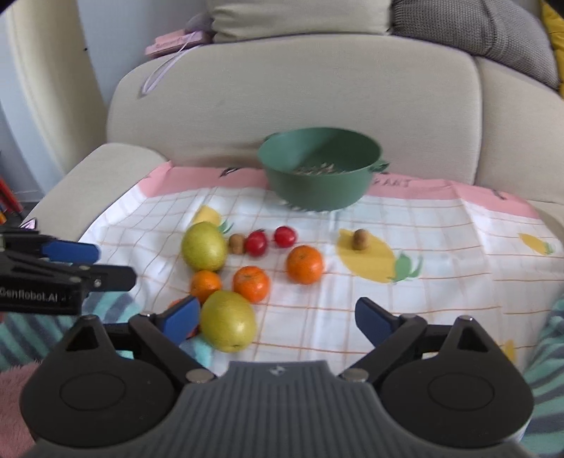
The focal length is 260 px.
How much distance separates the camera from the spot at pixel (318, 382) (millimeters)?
52 millimeters.

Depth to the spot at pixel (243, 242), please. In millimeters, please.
367 millimeters.

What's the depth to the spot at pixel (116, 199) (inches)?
19.0 inches.

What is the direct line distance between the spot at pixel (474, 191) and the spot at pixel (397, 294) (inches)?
12.1 inches.

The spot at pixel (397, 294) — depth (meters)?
0.293 meters.

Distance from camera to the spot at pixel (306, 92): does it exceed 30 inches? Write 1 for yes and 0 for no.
0

